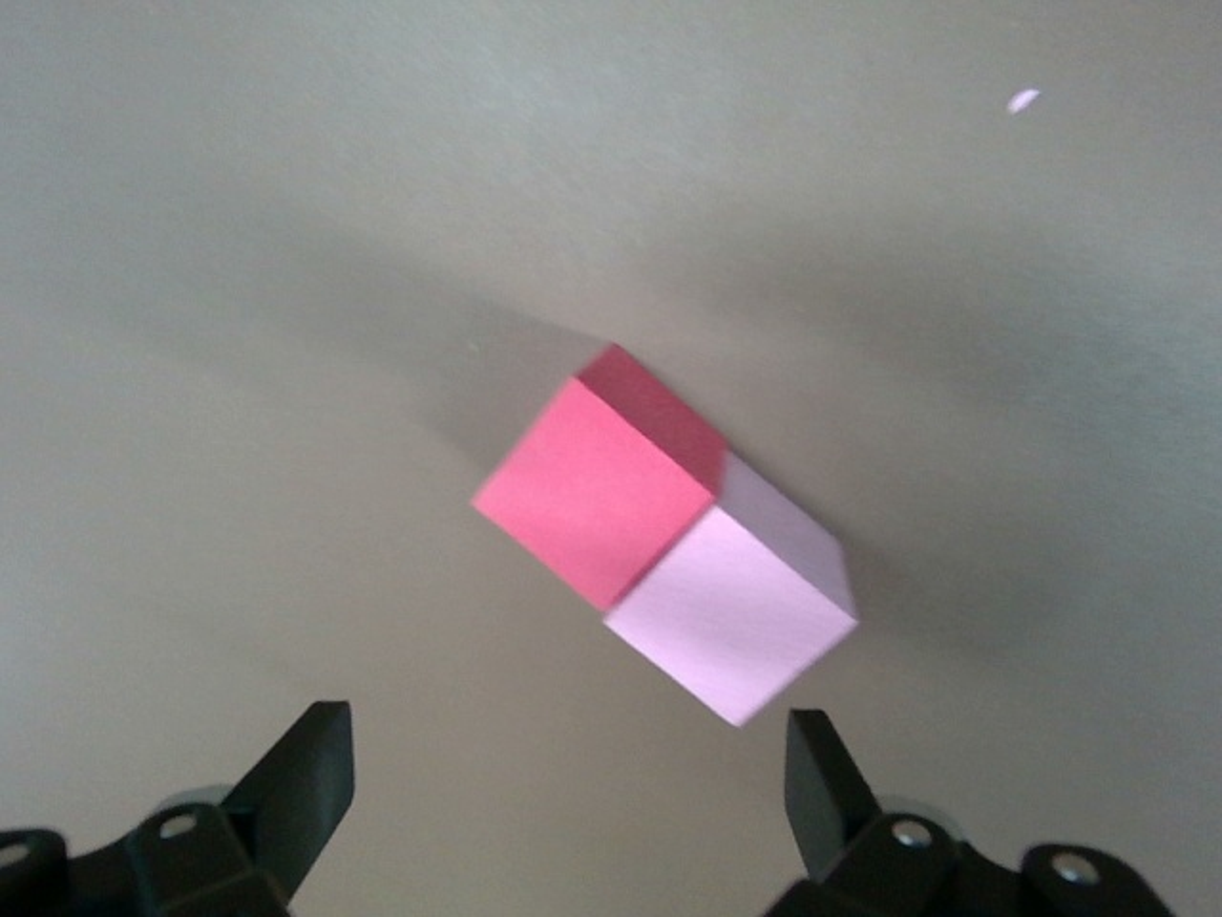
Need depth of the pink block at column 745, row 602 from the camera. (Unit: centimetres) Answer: 24.3 centimeters
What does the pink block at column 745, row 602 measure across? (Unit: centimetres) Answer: 6.1 centimeters
